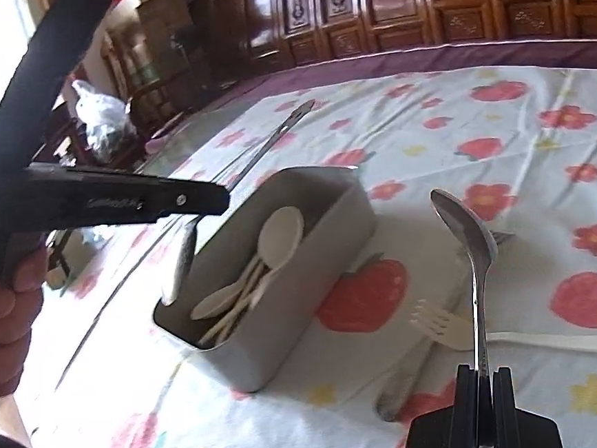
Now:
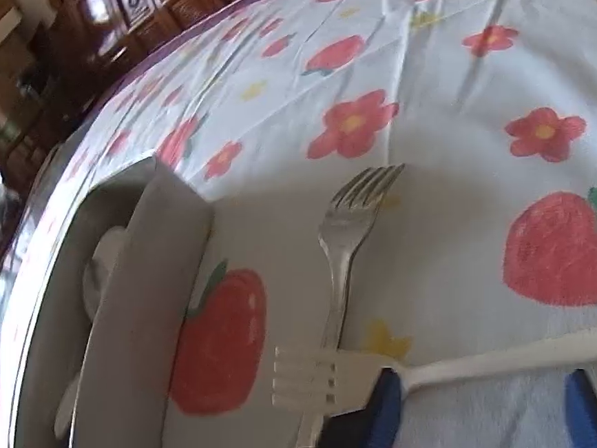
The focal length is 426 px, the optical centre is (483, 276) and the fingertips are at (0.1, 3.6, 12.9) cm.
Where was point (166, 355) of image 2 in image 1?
[322, 292]
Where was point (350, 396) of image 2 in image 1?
[453, 337]
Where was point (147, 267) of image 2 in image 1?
[329, 241]
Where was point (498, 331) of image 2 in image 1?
[538, 327]
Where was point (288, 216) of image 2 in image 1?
[434, 240]
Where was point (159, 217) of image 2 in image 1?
[347, 213]
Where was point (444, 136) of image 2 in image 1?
[538, 225]
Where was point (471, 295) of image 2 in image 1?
[529, 308]
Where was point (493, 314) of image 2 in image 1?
[538, 319]
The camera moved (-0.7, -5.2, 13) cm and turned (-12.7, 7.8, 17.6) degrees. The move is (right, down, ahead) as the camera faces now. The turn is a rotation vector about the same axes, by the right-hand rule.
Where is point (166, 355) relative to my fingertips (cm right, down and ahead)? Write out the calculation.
Same point in image 1: (322, 292)
Lens distortion: too large to triangulate
Depth ~ 17.1 cm
Right of the camera ~ -16.3 cm
Down from the camera ~ 4.1 cm
Offset = (right, down, depth) - fingertips = (-16.3, 4.1, 17.1) - (0.1, 3.6, 12.9) = (-16.4, 0.5, 4.2) cm
Between the fingers? no
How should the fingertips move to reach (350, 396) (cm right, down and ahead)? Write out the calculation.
Same point in image 1: (453, 337)
Lens distortion: small
Corrected for the turn = (453, 337) rotated by (12.7, -7.8, -17.6) degrees = (401, 259)
Disparity in y = 259 - 396 = -137 px
Pixels from centre = 259 - 276 = -17 px
Depth = (focal length * move down - pixels from centre * move ahead) / disparity = (426 * (-5.2) - (-17) * 13) / (-137) = (-2215.2 - (-221)) / (-137) = -1994.2 / (-137) = 14.6 cm
Right of the camera ~ -4.9 cm
Down from the camera ~ 4.4 cm
Offset = (right, down, depth) - fingertips = (-4.9, 4.4, 14.6) - (0.1, 3.6, 12.9) = (-5.0, 0.8, 1.7) cm
Between the fingers? maybe
